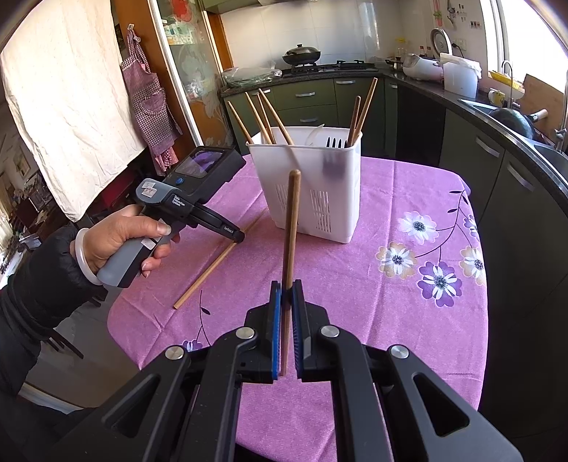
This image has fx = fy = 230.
The distance between the lens and the white caddy at pixel 321,199 is 28.7 centimetres.
The surface at 160,98 lies at roughly 101.1 centimetres from the camera.
Comparing how far the fork at pixel 334,142 and the loose chopstick at pixel 214,265 are from the camera, the nearer is the fork.
Straight-line distance, the counter at pixel 448,96 to the tablecloth at pixel 394,305: 102.9 centimetres.
The camera is separated from the counter at pixel 448,96 by 67.7 centimetres.
In this image, the depth of the tablecloth at pixel 394,305 is roughly 24.7 centimetres.
Measured from the camera, the closer of the surface at 201,109 and the surface at 367,170 is the surface at 367,170.
